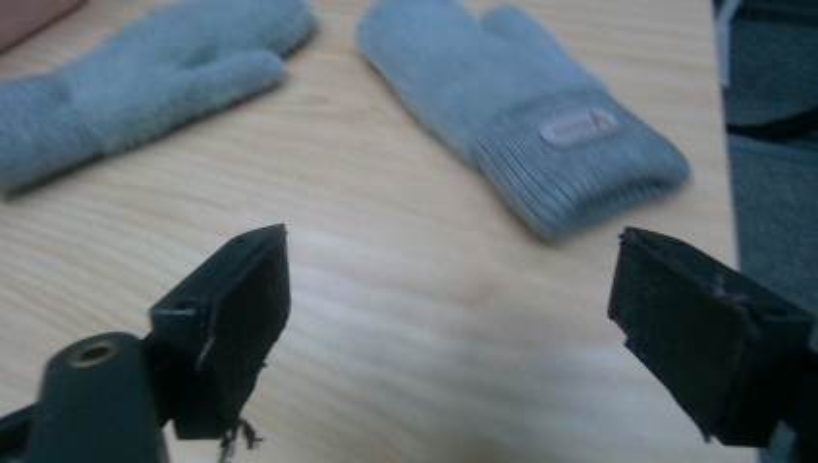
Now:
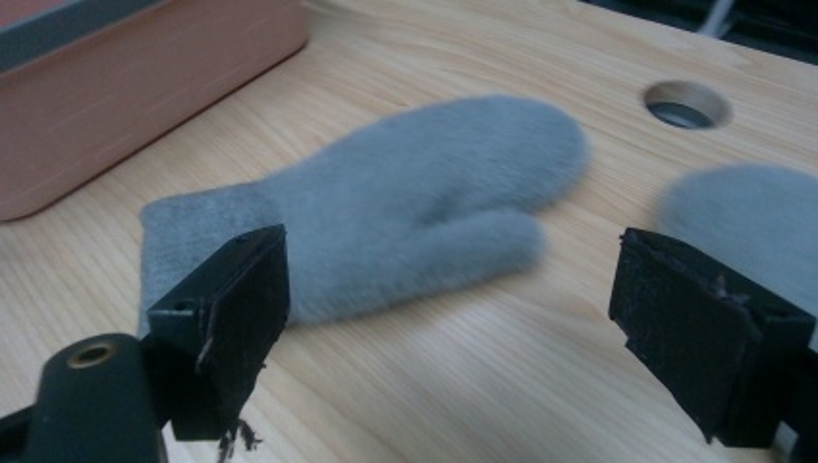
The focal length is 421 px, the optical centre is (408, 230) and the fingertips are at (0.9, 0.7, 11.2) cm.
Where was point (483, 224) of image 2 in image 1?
[231, 59]
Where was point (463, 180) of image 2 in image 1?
[215, 38]
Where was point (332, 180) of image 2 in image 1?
[111, 56]
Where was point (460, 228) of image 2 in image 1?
[215, 65]
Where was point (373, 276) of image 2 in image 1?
[150, 97]
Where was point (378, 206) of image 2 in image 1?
[149, 61]
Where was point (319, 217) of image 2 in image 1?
[103, 77]
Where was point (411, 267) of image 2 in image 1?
[180, 88]
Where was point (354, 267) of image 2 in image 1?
[134, 95]
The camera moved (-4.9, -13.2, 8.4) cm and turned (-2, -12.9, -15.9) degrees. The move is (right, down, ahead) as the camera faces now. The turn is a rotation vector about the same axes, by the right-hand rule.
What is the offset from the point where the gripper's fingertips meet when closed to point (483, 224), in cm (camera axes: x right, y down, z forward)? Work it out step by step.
In image 1: (231, 59)
Lens distortion: small
Without the rotation = (231, 59) rotated by (2, 12.9, 15.9) degrees = (384, 23)
Shift in y = 23 - 224 = -201 px
Pixels from centre = 23 - 230 = -207 px
Depth = (focal length × move down - pixels from centre × move ahead) / shift = (421 × (-13.2) - (-207) × 8.4) / (-201) = (-5557.2 - (-1738.8)) / (-201) = -3818.4 / (-201) = 19.0 cm
Right of the camera = (x - centre x) × depth / focal length = (483 - 408) × 19.0 / 421 = 3.4 cm
Down from the camera = (y - centre y) × depth / focal length = (224 - 230) × 19.0 / 421 = -0.3 cm
Offset = (right, down, depth) - fingertips = (3.4, -0.3, 19.0) - (0.9, 0.7, 11.2) = (2.5, -1.0, 7.8) cm
Between the fingers? no
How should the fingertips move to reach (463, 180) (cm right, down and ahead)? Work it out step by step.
In image 1: (215, 38)
Lens distortion: small
Without the rotation = (215, 38) rotated by (2, 12.9, 15.9) degrees = (375, 1)
Shift in y = 1 - 180 = -179 px
Pixels from centre = 1 - 230 = -229 px
Depth = (focal length × move down - pixels from centre × move ahead) / shift = (421 × (-13.2) - (-229) × 8.4) / (-179) = (-5557.2 - (-1923.6)) / (-179) = -3633.6 / (-179) = 20.3 cm
Right of the camera = (x - centre x) × depth / focal length = (463 - 408) × 20.3 / 421 = 2.7 cm
Down from the camera = (y - centre y) × depth / focal length = (180 - 230) × 20.3 / 421 = -2.4 cm
Offset = (right, down, depth) - fingertips = (2.7, -2.4, 20.3) - (0.9, 0.7, 11.2) = (1.8, -3.1, 9.1) cm
Between the fingers? no
